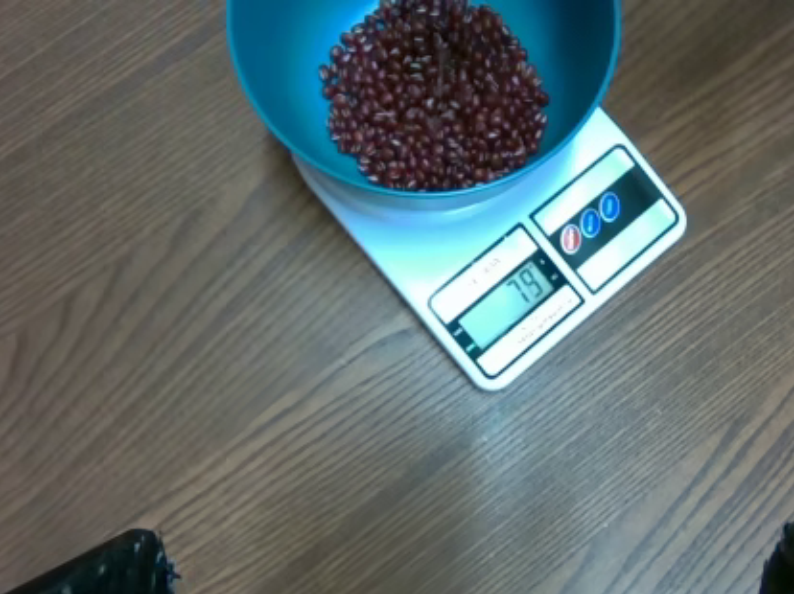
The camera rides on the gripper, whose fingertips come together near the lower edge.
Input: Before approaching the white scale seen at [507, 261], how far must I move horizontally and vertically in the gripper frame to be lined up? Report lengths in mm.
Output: right by 17mm; down by 34mm
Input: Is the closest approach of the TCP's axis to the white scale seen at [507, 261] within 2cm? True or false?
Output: false
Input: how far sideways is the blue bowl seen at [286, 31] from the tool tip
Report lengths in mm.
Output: left by 90mm
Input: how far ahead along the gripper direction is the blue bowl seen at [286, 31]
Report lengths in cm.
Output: 26.2cm
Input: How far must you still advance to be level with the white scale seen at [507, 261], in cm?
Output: 25.1cm
